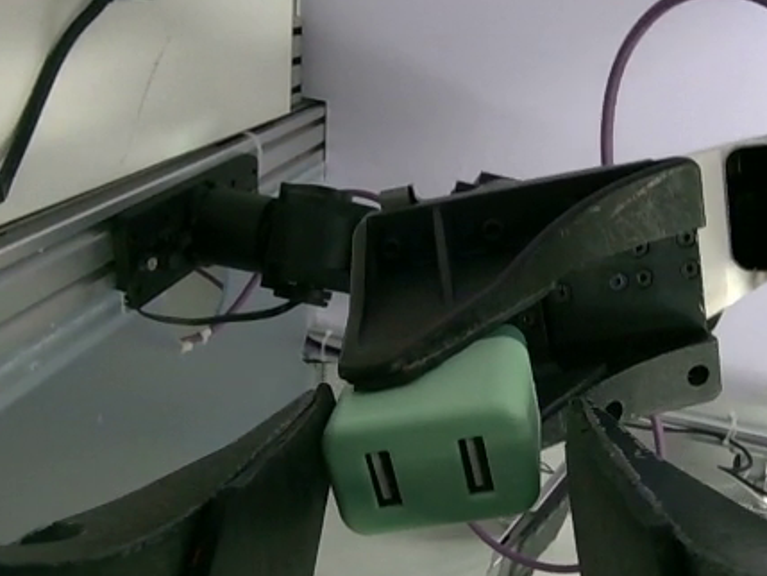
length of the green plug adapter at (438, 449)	4.1 centimeters
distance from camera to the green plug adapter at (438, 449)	12.9 centimeters
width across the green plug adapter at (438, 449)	2.9 centimeters
